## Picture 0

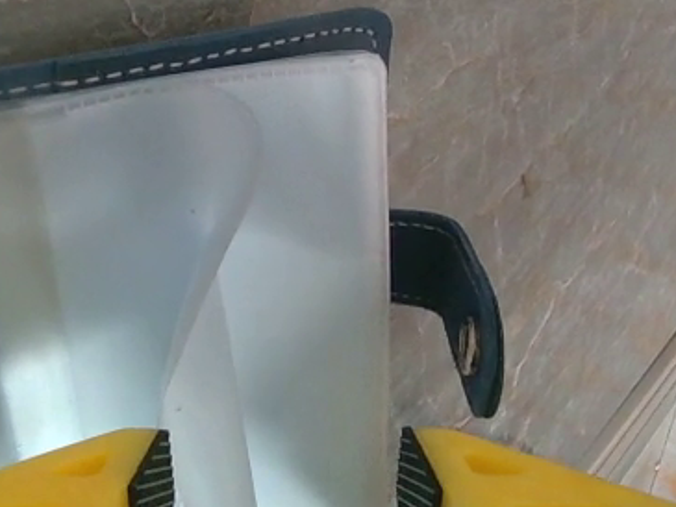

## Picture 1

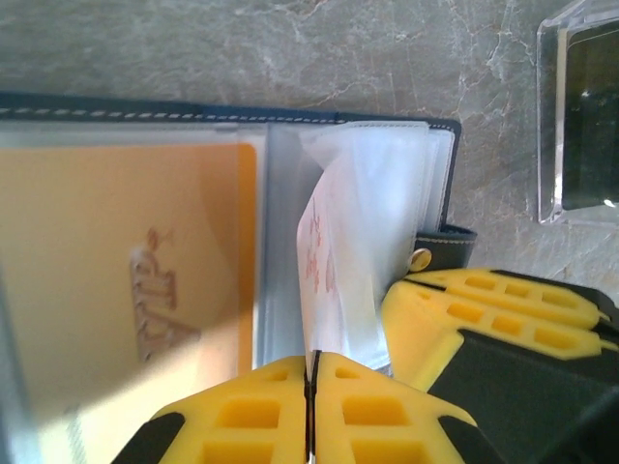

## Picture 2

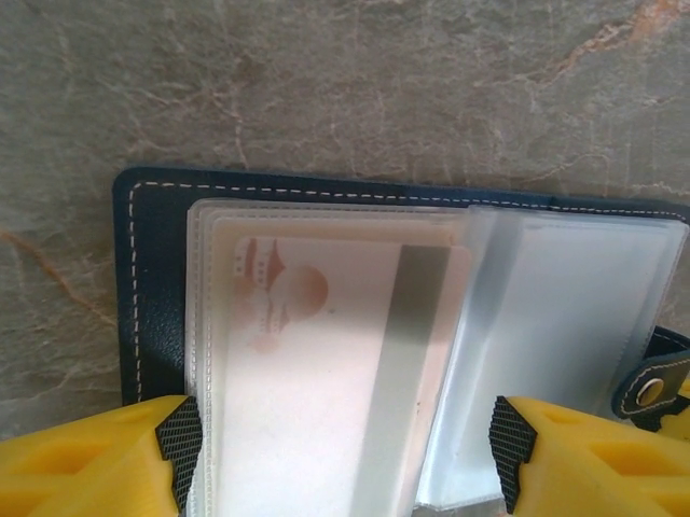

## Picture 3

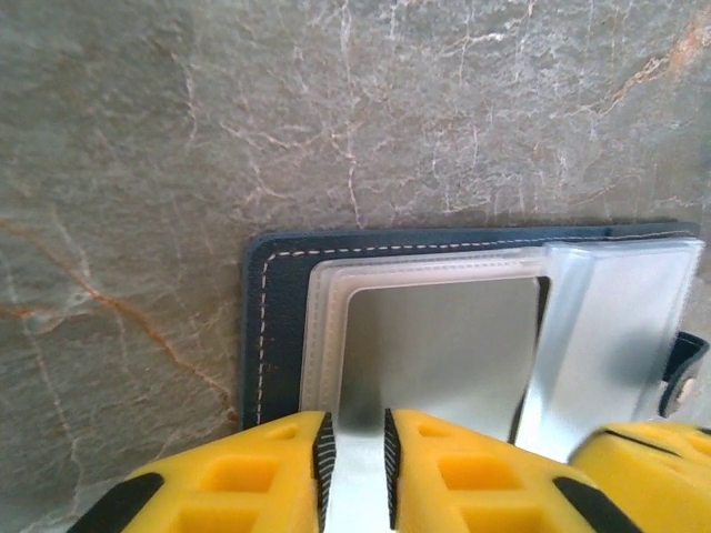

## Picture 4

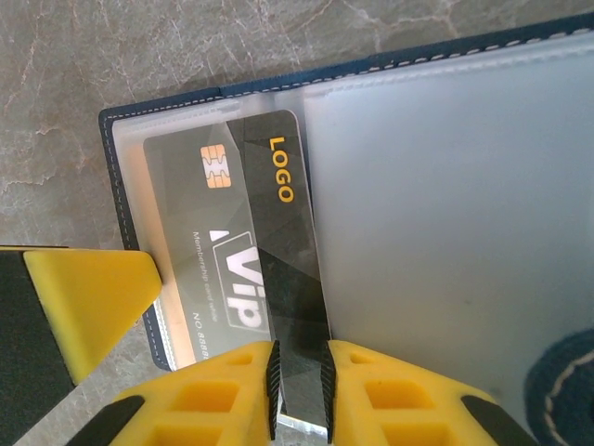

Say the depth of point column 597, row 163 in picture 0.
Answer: 0.292 m
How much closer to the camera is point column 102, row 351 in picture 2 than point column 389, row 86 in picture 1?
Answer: 0.034 m
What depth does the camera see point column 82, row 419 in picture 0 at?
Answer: 0.112 m
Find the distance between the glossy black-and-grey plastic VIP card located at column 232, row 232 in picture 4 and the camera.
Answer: 0.098 m
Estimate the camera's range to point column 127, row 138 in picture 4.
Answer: 0.119 m
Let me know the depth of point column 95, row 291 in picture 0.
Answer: 0.105 m
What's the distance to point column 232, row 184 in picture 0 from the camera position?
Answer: 0.108 m
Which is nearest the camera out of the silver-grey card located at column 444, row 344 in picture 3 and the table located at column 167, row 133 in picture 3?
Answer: the table
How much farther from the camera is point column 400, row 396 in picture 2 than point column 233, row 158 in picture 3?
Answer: 0.038 m
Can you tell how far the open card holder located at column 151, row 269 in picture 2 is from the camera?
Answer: 0.083 m
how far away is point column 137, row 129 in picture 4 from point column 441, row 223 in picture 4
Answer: 0.097 m
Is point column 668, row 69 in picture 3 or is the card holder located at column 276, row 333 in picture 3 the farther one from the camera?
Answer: point column 668, row 69 in picture 3
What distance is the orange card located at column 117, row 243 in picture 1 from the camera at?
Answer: 0.087 m
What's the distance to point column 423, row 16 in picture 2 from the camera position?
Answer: 0.086 m
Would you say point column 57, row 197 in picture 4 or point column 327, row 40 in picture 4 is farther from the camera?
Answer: point column 57, row 197 in picture 4
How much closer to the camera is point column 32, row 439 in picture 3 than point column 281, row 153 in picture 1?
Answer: 0.037 m
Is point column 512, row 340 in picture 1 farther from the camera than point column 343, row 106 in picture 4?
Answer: yep
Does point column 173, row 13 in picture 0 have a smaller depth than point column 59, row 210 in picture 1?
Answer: nope
